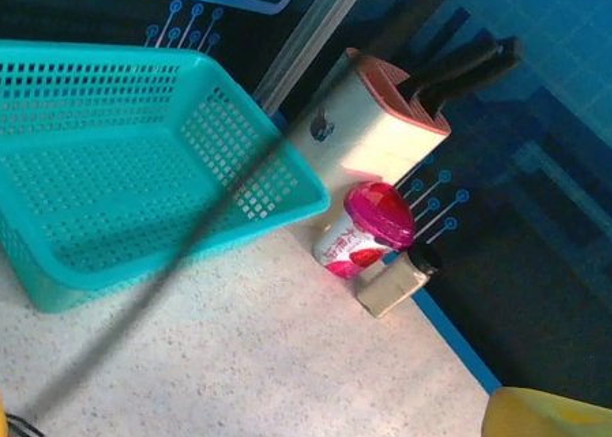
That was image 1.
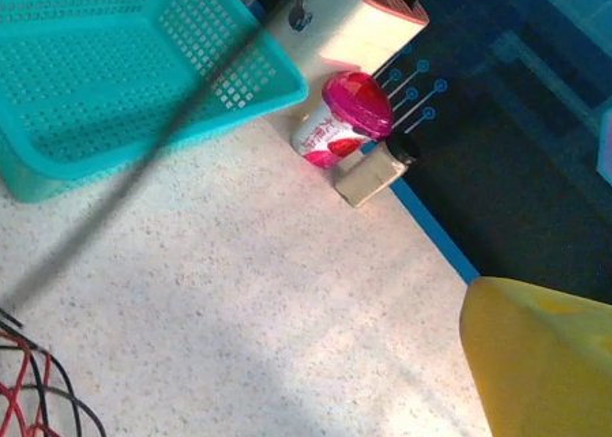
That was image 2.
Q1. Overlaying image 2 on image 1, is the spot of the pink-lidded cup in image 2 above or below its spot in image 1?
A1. Above

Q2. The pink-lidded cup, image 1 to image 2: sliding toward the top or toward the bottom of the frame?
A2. Toward the top

